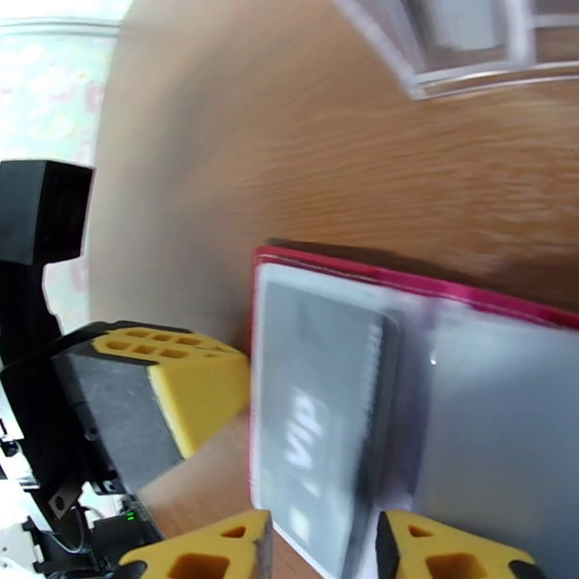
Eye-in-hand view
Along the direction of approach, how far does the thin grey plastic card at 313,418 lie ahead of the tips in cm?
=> 3.1
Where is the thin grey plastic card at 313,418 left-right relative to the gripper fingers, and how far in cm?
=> left 1.0
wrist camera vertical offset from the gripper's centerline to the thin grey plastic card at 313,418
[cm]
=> up 0.4
